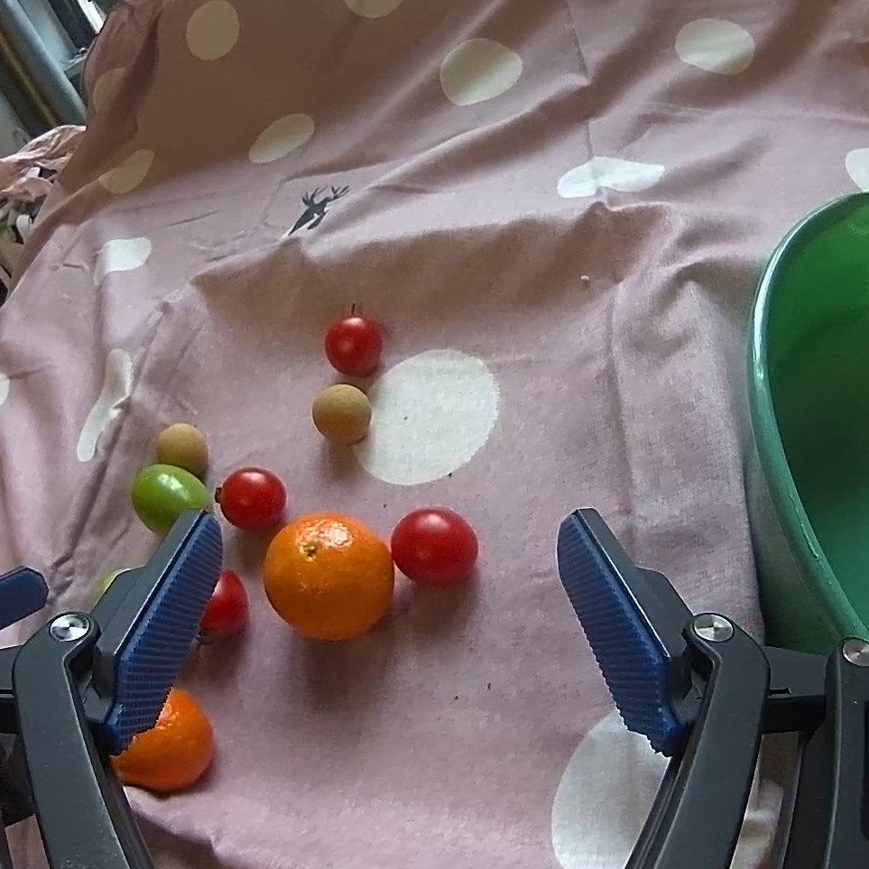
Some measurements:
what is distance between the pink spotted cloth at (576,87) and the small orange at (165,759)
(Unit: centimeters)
Around 44.6 cm, point to point.

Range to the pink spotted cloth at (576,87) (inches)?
Depth: 13.7 in.

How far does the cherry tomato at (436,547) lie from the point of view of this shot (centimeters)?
Estimated at 18.1 cm.

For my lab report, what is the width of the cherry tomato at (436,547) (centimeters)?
3.0 cm

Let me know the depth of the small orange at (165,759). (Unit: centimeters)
Roughly 14.5 cm.

